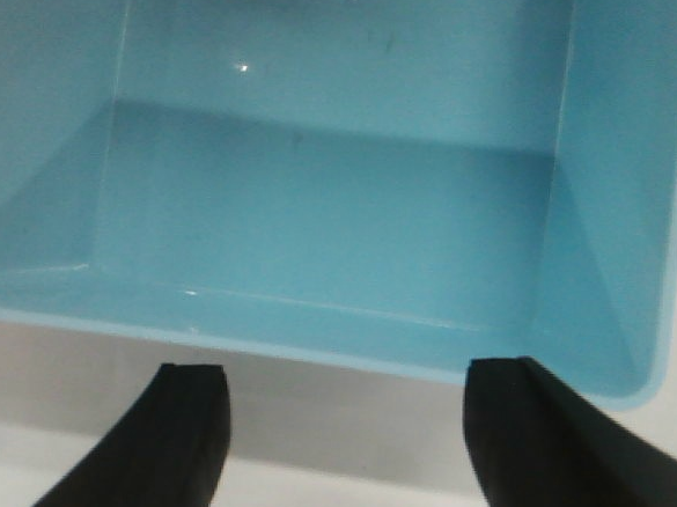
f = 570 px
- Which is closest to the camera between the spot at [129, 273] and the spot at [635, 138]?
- The spot at [635, 138]
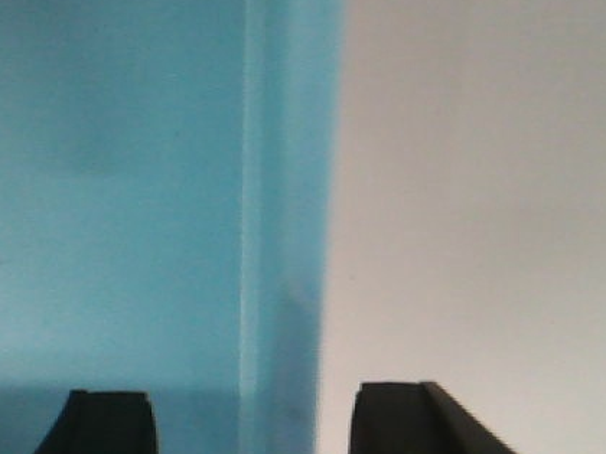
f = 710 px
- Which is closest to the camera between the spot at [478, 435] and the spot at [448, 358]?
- The spot at [478, 435]
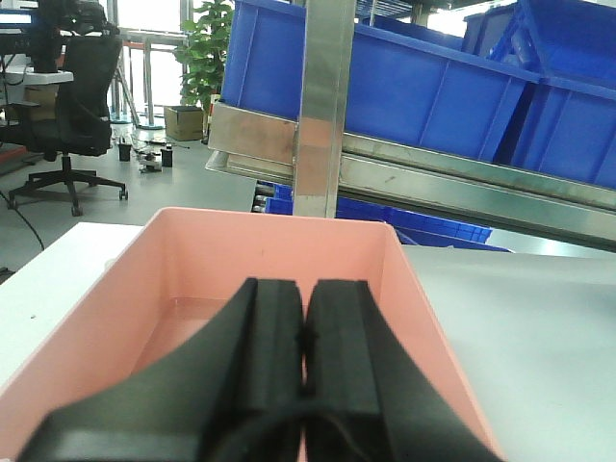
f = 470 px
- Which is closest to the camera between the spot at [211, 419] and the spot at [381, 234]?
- The spot at [211, 419]
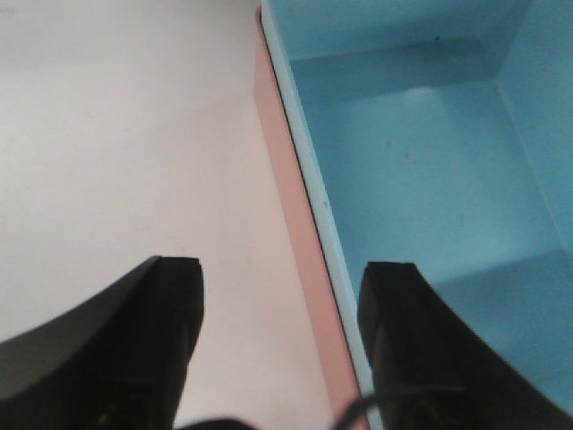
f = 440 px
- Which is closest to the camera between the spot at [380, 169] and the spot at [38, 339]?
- The spot at [38, 339]
